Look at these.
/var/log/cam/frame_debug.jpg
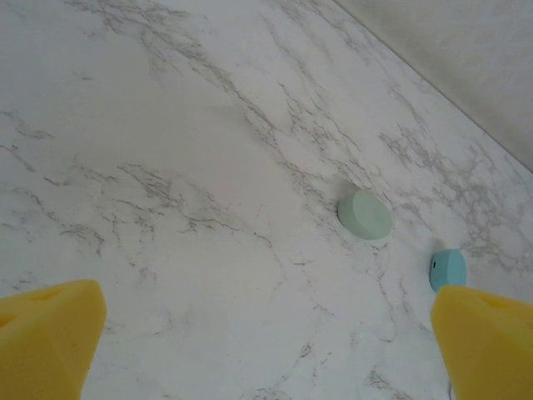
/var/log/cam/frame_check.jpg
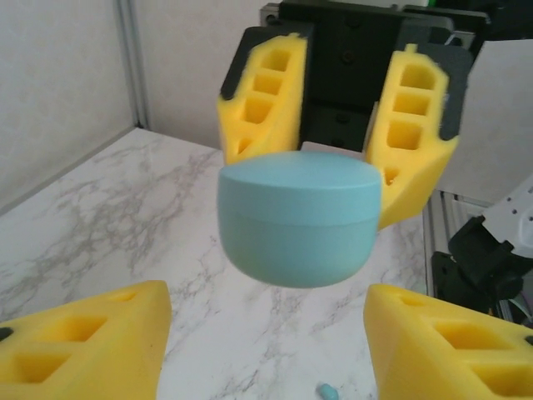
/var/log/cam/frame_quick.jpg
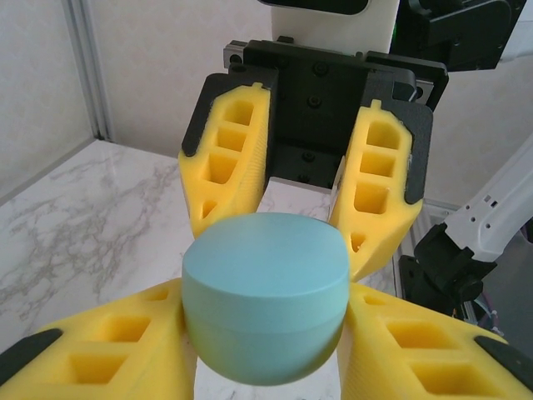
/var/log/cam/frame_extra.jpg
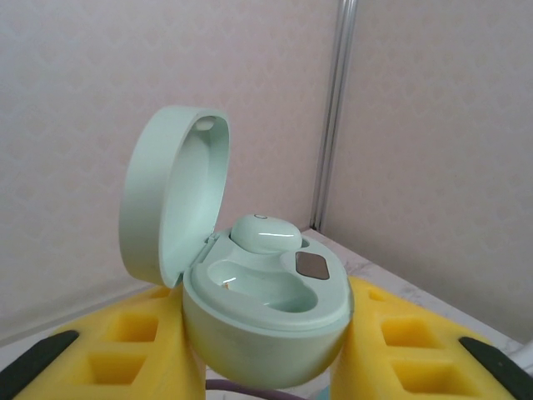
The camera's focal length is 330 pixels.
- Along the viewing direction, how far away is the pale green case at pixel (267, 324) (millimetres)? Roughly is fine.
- Maybe 58 mm.
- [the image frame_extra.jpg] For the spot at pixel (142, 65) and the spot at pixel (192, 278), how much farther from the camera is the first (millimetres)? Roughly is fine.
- Close to 502 mm.
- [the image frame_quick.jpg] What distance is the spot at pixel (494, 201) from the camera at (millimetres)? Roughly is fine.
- Roughly 371 mm.
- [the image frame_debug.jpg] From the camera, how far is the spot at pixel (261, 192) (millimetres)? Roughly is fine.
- Around 283 mm.
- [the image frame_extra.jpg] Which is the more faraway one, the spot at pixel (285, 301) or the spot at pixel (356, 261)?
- The spot at pixel (356, 261) is more distant.
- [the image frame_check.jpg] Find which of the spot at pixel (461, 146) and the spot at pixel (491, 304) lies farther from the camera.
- The spot at pixel (461, 146) is farther.
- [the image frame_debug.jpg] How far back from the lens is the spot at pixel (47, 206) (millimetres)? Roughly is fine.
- It's roughly 192 mm from the lens.
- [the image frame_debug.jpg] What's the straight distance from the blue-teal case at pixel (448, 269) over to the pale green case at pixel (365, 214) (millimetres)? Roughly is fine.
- Close to 150 mm.
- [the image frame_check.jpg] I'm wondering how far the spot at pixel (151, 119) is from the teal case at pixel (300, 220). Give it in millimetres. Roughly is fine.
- Somewhere around 911 mm.
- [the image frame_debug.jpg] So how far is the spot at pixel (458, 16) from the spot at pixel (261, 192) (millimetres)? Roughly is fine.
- Looks like 420 mm.
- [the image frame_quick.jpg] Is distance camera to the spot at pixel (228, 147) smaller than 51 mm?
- No.
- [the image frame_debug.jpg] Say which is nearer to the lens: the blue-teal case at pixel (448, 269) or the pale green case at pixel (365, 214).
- The closer one is the pale green case.
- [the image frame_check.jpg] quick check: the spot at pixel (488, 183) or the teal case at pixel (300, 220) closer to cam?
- The teal case at pixel (300, 220) is closer.
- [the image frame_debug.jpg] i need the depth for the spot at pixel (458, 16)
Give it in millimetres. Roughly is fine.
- That's 461 mm.
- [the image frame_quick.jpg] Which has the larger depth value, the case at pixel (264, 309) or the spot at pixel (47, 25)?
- It would be the spot at pixel (47, 25).
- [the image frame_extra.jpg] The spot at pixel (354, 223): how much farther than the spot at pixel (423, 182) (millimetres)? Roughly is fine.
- Estimated 189 mm.
